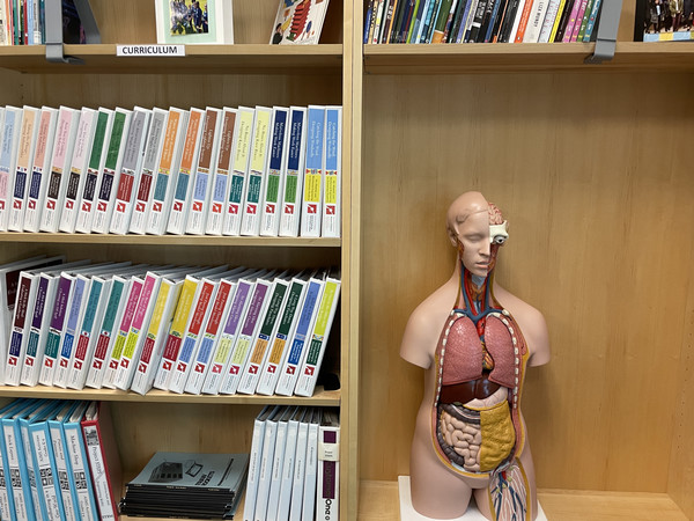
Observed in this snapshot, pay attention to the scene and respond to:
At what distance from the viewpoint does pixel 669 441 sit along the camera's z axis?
5.51 feet

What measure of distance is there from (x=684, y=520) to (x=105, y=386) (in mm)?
1574

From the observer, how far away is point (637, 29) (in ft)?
4.39

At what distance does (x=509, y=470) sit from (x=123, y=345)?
3.31 ft

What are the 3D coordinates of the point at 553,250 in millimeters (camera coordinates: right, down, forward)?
(572, -27, 1608)

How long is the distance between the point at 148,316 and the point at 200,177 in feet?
1.15

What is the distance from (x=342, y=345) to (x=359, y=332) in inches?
6.8

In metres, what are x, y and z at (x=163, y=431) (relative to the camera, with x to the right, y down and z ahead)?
(-0.55, 0.51, 1.74)

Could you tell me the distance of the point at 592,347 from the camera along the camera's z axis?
1.65 meters

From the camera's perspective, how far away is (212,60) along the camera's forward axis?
4.44ft

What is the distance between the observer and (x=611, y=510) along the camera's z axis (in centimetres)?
165

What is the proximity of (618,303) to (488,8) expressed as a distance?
880 mm

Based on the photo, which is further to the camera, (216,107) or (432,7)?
(216,107)

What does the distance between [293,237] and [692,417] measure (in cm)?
118

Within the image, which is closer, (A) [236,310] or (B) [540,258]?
(A) [236,310]

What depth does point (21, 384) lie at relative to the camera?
142cm

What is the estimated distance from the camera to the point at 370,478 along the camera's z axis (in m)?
1.76

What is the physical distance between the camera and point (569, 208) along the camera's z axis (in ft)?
5.21

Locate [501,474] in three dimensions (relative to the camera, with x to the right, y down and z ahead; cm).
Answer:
(39, 54, 148)

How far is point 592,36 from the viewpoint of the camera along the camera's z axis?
1.28m

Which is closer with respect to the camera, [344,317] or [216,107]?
[344,317]
